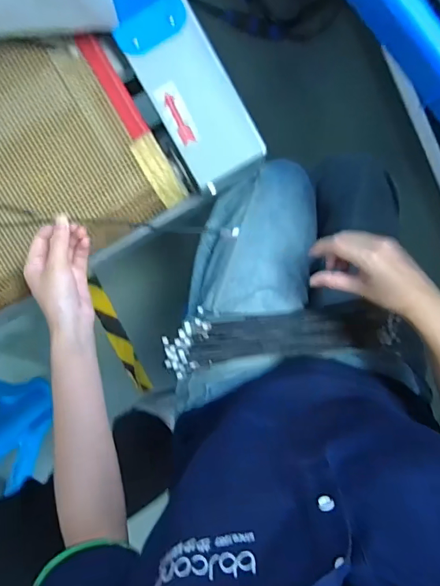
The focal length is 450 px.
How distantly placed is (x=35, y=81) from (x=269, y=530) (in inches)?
19.80

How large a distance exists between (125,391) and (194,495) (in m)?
0.78

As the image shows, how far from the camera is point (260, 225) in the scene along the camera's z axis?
1.868ft

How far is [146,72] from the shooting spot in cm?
48.5

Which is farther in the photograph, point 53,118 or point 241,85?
point 241,85

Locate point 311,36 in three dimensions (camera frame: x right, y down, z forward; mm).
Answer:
(213, -598, 1054)

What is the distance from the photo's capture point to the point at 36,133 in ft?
1.67

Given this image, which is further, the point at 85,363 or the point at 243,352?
the point at 243,352

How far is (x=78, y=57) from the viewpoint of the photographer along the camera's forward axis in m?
0.49

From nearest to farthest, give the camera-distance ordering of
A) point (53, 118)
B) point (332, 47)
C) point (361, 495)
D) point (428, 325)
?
point (361, 495)
point (428, 325)
point (53, 118)
point (332, 47)

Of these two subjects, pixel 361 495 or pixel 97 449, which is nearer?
pixel 361 495

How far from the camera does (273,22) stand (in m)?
1.06

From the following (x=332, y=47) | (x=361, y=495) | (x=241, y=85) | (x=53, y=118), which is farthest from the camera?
(x=241, y=85)

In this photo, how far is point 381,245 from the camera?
43.6 cm

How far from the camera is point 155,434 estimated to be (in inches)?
34.05

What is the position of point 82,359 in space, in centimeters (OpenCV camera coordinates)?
(-13.9, 6.7, 45.0)

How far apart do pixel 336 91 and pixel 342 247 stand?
0.82 m

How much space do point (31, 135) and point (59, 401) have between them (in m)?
0.30

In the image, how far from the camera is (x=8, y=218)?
1.691ft

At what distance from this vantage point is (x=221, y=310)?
58.3 cm

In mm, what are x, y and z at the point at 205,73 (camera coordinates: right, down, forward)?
(-16, -235, 485)

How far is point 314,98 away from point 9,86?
840 millimetres

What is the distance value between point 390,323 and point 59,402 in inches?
16.14
